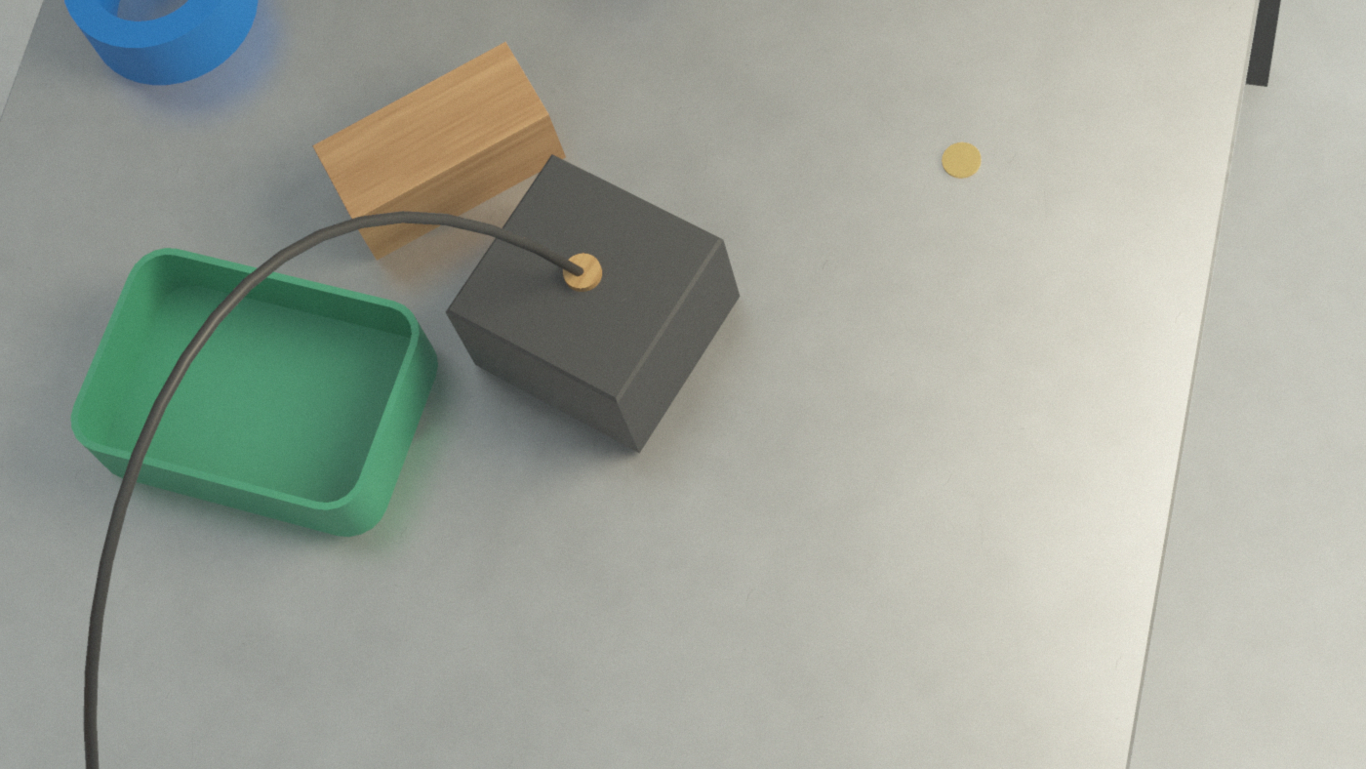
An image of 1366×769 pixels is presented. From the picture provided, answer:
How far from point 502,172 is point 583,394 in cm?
18.2

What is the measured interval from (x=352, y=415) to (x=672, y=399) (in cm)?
19.4

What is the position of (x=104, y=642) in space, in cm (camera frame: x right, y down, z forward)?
(-33.9, 15.1, 145.0)

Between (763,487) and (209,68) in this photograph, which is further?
(209,68)

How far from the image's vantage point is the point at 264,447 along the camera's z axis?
1.48 meters

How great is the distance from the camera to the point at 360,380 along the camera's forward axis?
1488 mm

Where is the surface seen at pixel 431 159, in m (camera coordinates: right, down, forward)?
(-0.150, -0.134, 1.477)

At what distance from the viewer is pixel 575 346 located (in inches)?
54.65

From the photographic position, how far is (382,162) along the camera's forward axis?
1.48 meters

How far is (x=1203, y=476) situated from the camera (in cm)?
215.4

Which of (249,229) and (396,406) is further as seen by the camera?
(249,229)

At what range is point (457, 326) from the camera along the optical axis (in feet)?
4.67

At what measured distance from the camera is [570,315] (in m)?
1.40

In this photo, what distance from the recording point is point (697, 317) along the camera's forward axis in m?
1.42

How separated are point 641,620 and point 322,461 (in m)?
0.22

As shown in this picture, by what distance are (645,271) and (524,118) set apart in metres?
0.14

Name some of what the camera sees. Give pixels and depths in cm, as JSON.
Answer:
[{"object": "tray", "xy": [260, 391], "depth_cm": 149.4}, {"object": "block", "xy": [441, 147], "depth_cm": 147.9}]

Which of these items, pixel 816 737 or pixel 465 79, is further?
pixel 465 79
